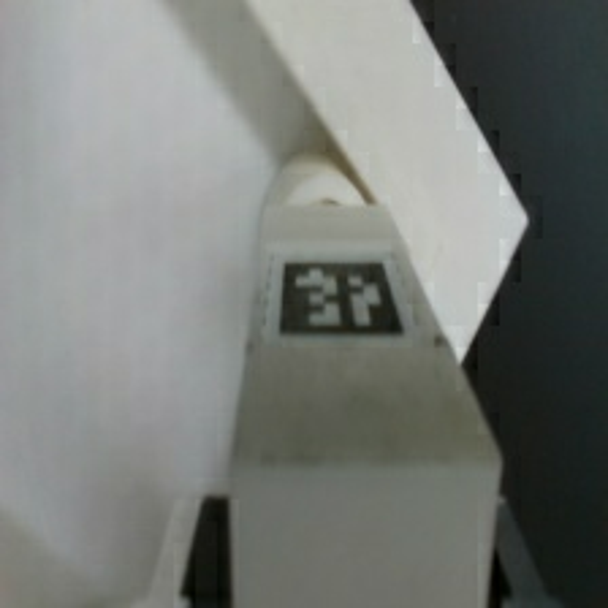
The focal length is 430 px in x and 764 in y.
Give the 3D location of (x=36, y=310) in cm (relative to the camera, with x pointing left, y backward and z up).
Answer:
(8.7, -13.8, -0.2)

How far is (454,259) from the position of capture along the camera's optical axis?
129 mm

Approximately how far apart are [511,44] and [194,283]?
0.119 meters

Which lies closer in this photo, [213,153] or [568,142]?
[213,153]

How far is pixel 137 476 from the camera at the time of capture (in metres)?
0.154

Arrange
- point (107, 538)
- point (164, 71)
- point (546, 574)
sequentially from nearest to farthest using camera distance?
point (164, 71) < point (107, 538) < point (546, 574)

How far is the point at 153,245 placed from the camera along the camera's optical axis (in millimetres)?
140

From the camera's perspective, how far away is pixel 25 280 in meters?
0.135

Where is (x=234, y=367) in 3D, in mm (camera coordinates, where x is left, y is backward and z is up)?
(26, -152, -14)

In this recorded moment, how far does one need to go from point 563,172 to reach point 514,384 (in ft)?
0.165

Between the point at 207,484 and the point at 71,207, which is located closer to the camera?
the point at 71,207

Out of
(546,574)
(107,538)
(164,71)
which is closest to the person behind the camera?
(164,71)

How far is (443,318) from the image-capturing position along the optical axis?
133 millimetres

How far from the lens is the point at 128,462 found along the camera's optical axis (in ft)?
0.500

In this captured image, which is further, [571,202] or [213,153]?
[571,202]

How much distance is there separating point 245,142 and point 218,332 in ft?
0.125

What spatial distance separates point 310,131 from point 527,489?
13.2cm

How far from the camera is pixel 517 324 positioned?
0.564ft

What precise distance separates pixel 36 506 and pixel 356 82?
135 millimetres

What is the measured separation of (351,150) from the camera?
11.8cm

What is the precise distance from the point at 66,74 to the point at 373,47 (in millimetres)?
89

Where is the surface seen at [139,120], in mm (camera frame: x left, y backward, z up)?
(52, -132, 31)

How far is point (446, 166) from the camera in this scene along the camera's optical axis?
0.404 feet
